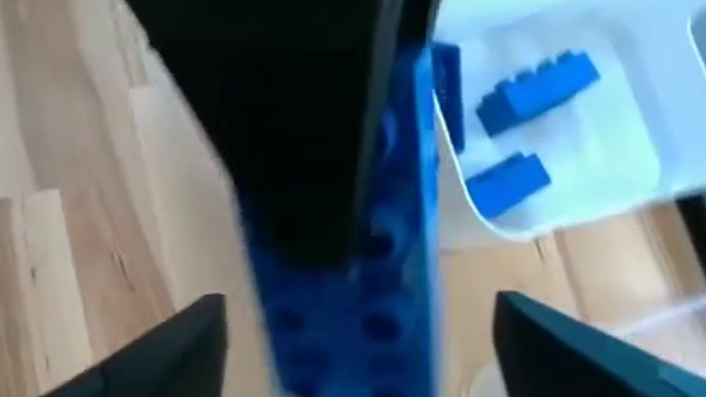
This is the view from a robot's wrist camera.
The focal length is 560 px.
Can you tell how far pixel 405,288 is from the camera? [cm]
The depth is 9.1 cm.

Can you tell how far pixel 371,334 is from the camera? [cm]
The depth is 9.5 cm.

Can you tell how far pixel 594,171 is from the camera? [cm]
The depth is 37.1 cm.

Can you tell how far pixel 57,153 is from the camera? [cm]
The depth is 27.9 cm.

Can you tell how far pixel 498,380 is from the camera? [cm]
The depth is 31.8 cm.

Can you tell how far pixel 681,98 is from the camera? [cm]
The depth is 37.2 cm.

